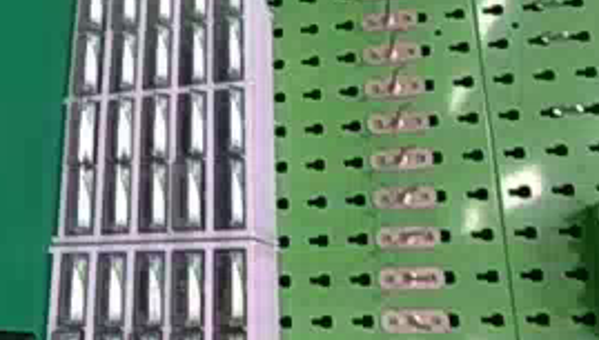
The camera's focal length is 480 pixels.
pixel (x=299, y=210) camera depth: 632 mm
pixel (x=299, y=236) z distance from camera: 625 mm
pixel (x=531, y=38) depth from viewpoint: 645 mm
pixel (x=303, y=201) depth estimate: 634 mm
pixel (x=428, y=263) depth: 600 mm
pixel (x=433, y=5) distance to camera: 669 mm
